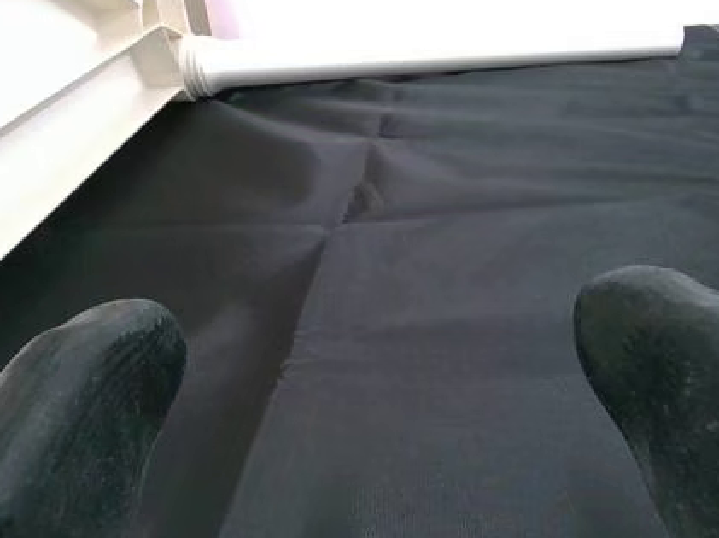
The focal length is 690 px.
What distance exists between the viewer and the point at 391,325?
12.00 inches

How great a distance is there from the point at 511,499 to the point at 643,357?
0.485ft

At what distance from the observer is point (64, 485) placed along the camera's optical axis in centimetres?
6.5

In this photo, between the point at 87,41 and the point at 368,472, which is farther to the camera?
the point at 87,41

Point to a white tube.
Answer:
[439, 62]

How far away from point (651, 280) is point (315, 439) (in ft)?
0.575

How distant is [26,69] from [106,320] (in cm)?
30.7

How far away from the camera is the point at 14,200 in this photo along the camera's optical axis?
0.326 meters

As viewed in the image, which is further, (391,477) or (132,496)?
(391,477)

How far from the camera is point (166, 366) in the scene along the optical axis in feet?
0.302

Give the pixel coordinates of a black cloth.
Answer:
[456, 269]

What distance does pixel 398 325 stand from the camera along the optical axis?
30.4 centimetres

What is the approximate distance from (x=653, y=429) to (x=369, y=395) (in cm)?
18.7

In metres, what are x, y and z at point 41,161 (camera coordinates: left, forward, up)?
(0.166, 0.352, 0.056)

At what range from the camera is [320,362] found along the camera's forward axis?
28.6cm

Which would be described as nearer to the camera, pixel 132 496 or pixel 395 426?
pixel 132 496

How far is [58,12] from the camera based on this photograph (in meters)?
0.370

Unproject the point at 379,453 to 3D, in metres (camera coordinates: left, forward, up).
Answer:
(-0.007, 0.240, -0.063)

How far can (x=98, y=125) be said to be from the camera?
41.7 centimetres
